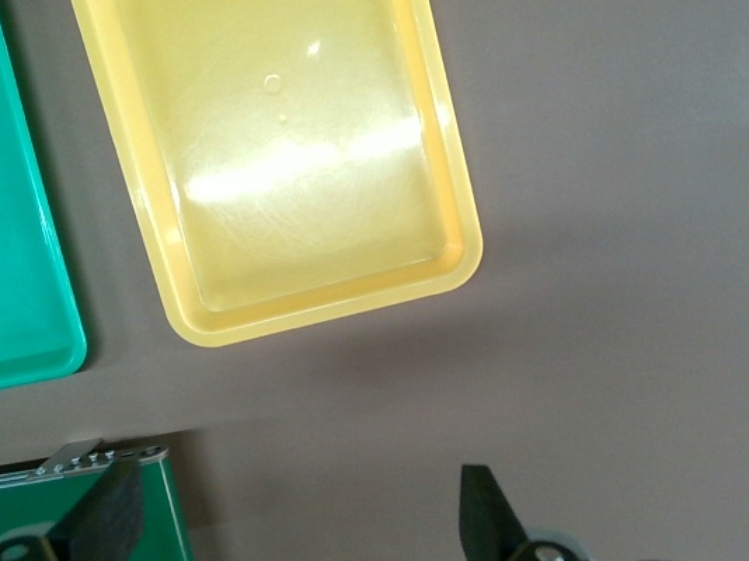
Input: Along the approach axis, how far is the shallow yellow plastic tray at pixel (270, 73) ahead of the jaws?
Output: Around 305 millimetres
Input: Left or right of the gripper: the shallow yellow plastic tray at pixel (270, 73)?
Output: Left
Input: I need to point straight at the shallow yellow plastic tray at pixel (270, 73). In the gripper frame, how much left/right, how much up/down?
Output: Left 46 millimetres; up 195 millimetres
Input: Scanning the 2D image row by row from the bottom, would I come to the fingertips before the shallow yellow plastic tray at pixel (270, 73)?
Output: Yes
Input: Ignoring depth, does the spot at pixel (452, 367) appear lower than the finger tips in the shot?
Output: No
